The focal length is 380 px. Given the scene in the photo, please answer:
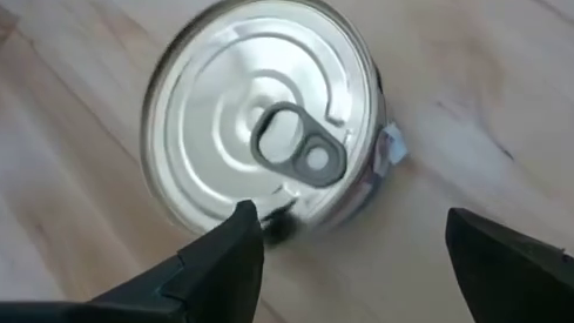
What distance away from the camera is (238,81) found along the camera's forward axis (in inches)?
4.99

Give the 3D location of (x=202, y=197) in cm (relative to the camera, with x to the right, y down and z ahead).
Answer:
(-2.7, 1.2, 12.6)

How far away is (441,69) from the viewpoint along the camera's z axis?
0.14 metres

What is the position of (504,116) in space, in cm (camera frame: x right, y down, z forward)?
(7.6, -1.6, 12.7)

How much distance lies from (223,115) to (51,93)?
0.543 feet

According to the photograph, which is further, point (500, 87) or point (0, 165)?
point (0, 165)

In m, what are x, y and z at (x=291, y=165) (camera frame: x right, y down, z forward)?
(0.002, 0.001, 0.115)

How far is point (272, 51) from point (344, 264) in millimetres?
82

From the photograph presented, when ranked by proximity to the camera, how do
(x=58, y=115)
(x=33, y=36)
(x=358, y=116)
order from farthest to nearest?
(x=33, y=36) → (x=58, y=115) → (x=358, y=116)

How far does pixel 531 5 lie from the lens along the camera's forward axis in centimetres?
12.8

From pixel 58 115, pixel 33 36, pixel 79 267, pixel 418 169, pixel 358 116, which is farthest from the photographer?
pixel 33 36

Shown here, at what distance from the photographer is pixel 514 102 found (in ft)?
0.41

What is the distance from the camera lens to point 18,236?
231 millimetres

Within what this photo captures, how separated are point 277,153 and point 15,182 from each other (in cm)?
19.9

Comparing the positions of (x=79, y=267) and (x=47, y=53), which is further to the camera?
(x=47, y=53)

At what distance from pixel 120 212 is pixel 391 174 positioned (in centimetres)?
13.7

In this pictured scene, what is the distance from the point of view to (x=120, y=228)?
0.20m

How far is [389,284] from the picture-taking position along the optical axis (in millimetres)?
136

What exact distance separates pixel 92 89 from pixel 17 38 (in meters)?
0.09

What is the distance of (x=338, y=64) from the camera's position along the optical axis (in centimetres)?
11.6

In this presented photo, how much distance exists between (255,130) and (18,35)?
0.757 ft

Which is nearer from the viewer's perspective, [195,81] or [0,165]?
[195,81]

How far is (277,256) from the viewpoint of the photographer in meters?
0.16
